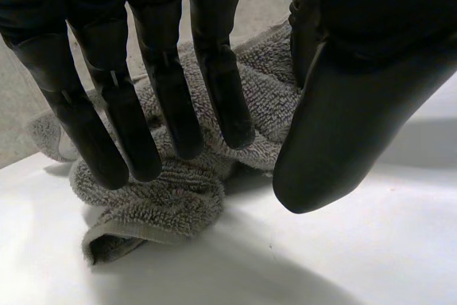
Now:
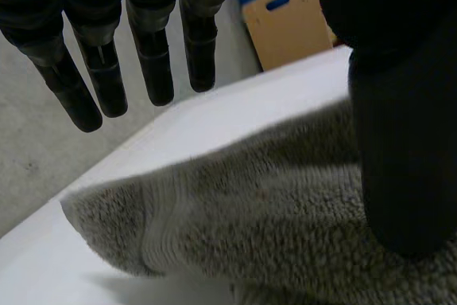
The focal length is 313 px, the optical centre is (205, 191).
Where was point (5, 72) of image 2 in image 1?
out of view
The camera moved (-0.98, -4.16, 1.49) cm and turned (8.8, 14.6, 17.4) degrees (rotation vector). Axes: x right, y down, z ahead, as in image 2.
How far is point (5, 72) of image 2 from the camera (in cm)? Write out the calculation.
Same point in image 1: out of view, so can't triangulate
Depth ~ 58.3 cm
